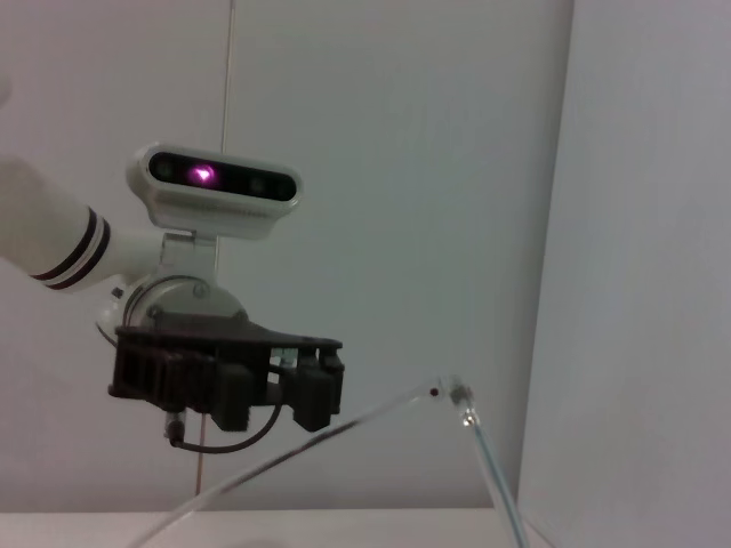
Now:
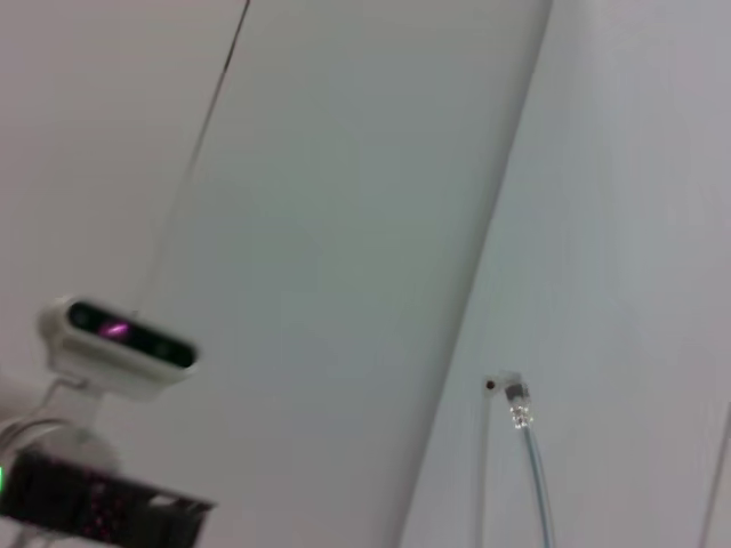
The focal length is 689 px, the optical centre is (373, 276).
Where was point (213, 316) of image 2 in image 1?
[293, 163]
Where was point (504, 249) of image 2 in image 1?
[592, 20]
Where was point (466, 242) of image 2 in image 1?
[548, 23]
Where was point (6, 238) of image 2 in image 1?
[74, 123]
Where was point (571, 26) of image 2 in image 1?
out of view
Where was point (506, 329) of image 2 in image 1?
[606, 111]
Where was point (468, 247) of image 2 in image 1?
[551, 28]
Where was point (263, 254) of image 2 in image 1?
[328, 86]
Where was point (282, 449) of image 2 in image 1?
[390, 280]
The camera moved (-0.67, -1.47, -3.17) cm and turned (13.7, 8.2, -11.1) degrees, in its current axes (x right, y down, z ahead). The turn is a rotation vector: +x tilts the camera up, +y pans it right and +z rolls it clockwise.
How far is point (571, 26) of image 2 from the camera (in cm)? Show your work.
In image 1: out of view, so can't triangulate
Depth ≈ 85.7 cm
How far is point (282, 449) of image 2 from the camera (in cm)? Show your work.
In image 1: (390, 280)
Lens distortion: small
With the camera's turn undone = (390, 280) rotated by (-13.7, -8.2, 11.1) degrees = (273, 442)
Shift in x = 273 − 282 = -9 px, too small to triangulate
Depth ≈ 78.4 cm
